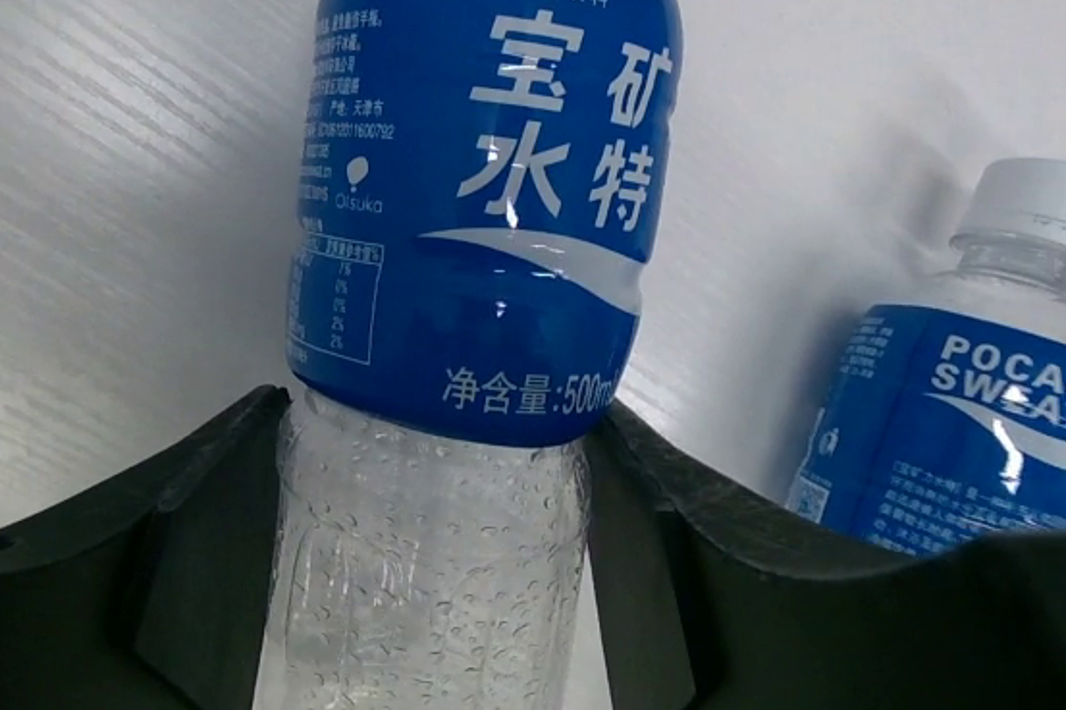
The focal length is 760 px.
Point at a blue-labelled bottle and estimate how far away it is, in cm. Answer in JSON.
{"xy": [492, 91], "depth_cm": 10.4}
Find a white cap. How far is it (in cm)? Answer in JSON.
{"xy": [1024, 195], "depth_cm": 18.6}
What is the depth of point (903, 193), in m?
0.22
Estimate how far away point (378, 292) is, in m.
0.11
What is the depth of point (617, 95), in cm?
10.8
